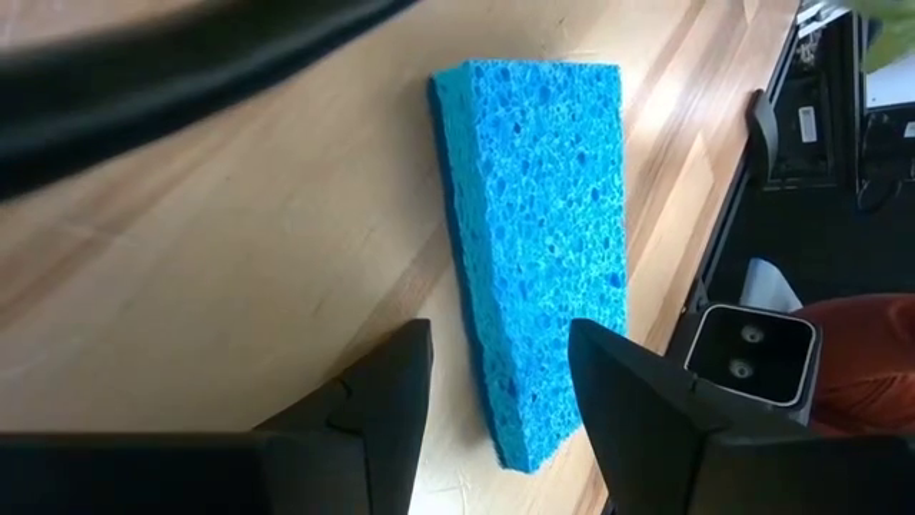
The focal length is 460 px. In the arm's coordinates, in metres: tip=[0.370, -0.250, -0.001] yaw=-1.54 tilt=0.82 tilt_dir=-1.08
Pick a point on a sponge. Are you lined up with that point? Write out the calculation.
Sponge: pixel (536, 235)
Where the gripper would land if lowered vertically: (494, 341)
Gap right in the picture: about 0.010 m
Gap up in the picture: about 0.026 m
Picture right, in the arm's axes = (cos(yaw), sin(yaw)) = (cos(-1.54), sin(-1.54)) = (0.031, -1.000)
Picture up, in the arm's axes = (-sin(yaw), cos(yaw)) = (1.000, 0.031)
Move = gap right * picture right + gap up * picture up = 0.010 * (0.031, -1.000) + 0.026 * (1.000, 0.031) = (0.026, -0.009) m
Target = tip + move = (0.370, -0.250) + (0.026, -0.009) = (0.396, -0.259) m
Distance to move = sqrt(0.026^2 + (-0.009)^2) = 0.028 m
Lined up (within 0.02 m)? 0.028 >= 0.02, so no
